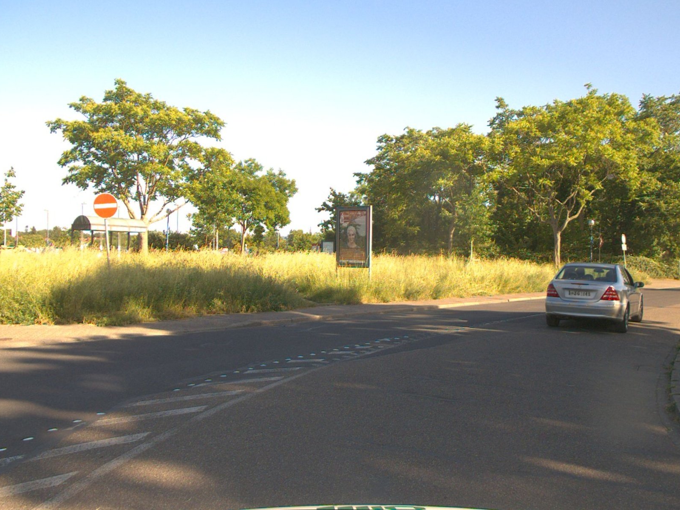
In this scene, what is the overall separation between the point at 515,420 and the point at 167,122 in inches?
1561

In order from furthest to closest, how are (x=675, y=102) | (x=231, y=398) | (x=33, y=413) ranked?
(x=675, y=102) > (x=231, y=398) > (x=33, y=413)

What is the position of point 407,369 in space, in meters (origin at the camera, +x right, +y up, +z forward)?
(0.92, -1.48, 9.38)

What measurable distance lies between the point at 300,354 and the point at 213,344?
6.29 feet

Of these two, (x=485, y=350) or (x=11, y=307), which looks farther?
(x=11, y=307)

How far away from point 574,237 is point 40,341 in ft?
156

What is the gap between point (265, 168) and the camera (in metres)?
54.4

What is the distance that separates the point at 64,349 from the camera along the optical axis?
1088 cm

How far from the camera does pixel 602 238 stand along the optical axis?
59433 millimetres

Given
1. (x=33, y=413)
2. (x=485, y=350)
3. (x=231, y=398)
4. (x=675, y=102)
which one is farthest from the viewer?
(x=675, y=102)

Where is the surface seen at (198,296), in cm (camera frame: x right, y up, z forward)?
(-342, -94, 1654)

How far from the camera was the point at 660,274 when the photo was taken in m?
50.2

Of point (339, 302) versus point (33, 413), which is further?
point (339, 302)

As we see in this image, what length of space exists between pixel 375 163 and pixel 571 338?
4551 cm

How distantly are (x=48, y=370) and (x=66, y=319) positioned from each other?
5.93 meters

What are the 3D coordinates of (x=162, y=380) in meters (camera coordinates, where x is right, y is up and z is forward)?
(-2.12, -1.43, 8.20)

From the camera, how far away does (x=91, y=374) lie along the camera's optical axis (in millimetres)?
8338

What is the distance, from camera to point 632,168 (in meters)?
42.6

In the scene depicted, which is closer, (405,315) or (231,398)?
(231,398)

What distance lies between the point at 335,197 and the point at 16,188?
3345 cm

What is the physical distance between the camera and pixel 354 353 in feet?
35.2

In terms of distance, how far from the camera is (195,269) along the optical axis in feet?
57.4

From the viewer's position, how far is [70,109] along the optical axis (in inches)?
1755
